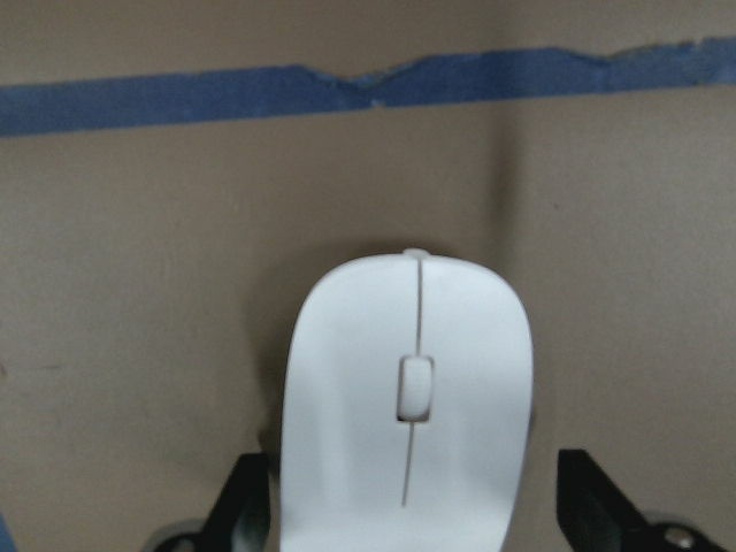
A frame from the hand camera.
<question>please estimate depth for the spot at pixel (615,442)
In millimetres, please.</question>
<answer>About 153 millimetres</answer>
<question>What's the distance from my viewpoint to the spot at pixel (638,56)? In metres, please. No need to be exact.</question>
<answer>About 0.11 metres</answer>
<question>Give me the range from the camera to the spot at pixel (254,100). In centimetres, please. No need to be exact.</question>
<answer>About 11 centimetres</answer>
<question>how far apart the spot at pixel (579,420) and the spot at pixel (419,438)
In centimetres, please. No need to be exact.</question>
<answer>About 5 centimetres</answer>
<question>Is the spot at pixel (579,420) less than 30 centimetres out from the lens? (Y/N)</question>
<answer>Y</answer>
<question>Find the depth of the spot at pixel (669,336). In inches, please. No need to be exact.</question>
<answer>About 6 inches</answer>
